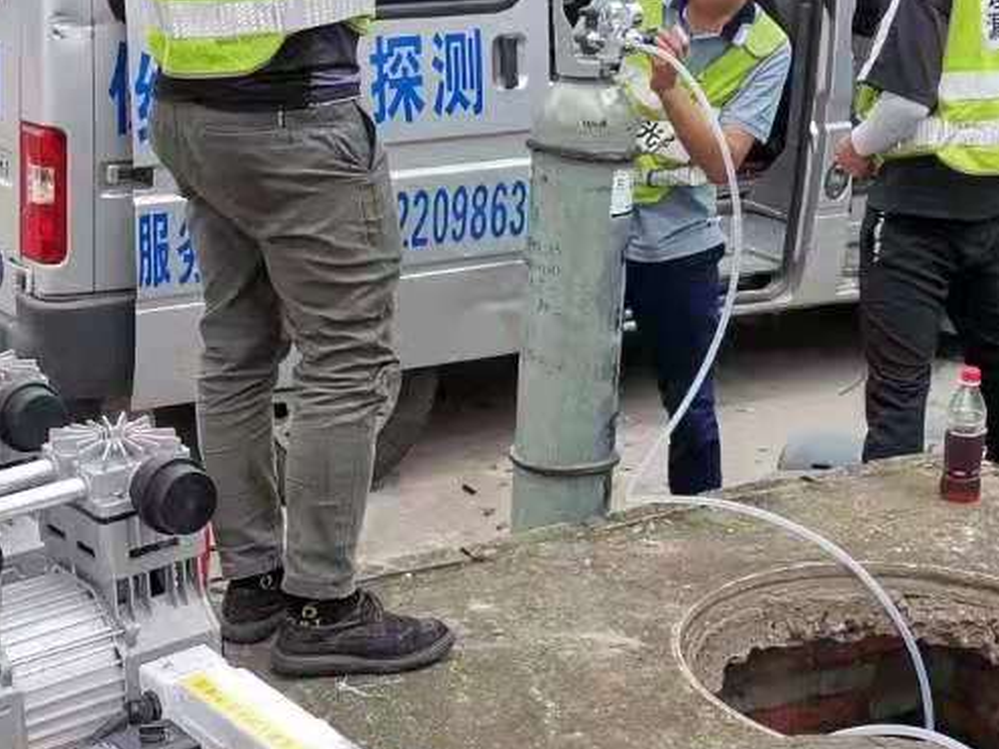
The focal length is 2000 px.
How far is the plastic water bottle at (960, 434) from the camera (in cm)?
448.8
